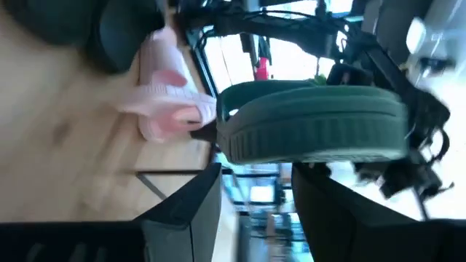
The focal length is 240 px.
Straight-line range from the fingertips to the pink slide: 34.7 cm.
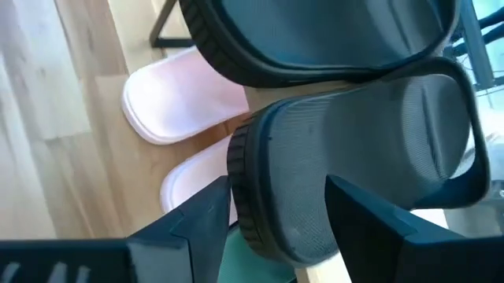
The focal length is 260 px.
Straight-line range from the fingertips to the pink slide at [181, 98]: 17.8 cm.
